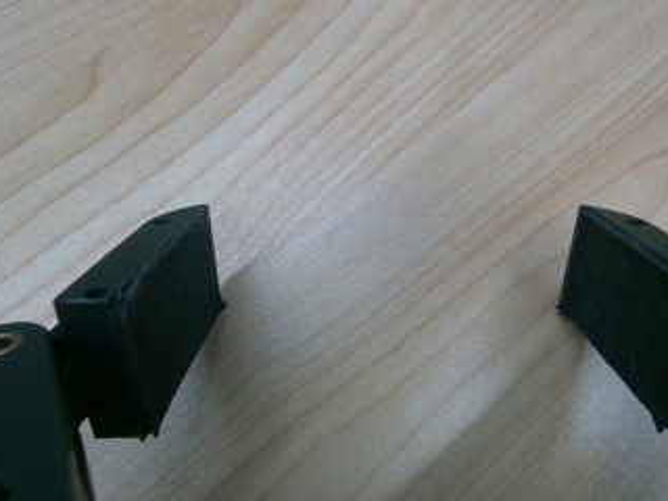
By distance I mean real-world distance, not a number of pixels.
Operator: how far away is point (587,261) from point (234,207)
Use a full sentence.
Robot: distance from point (234,207) to point (587,261) is roughly 3.2 inches
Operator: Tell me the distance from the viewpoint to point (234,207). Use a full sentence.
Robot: The camera sees point (234,207) at a depth of 4.6 inches.
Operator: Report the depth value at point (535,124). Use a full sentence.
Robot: Point (535,124) sits 4.9 inches from the camera.
